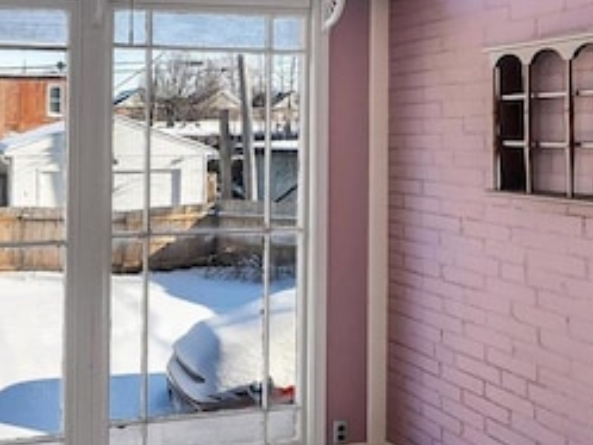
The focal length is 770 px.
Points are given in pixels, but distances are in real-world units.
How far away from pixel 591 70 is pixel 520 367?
109cm

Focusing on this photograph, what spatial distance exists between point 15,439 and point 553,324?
2068mm

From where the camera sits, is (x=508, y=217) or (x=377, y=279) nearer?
(x=508, y=217)

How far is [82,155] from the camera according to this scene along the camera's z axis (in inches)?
122

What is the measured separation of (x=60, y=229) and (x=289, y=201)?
105cm

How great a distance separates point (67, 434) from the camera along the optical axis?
3198 millimetres

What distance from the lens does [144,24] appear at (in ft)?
10.4

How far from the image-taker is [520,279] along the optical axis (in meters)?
3.12

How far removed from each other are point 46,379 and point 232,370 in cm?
84

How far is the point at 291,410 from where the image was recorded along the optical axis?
12.2 ft

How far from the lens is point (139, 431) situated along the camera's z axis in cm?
338

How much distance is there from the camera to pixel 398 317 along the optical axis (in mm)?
3760

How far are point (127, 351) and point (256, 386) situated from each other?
0.64 metres

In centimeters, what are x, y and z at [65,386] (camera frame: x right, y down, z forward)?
(-96, 69, 320)

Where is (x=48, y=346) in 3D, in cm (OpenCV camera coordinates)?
(-103, 52, 317)

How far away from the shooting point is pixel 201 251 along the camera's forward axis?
345 cm

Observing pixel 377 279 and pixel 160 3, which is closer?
pixel 160 3

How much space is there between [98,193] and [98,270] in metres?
0.32

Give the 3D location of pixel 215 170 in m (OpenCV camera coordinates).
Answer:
(-0.36, -0.23, 3.45)

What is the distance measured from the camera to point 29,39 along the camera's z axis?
2963mm
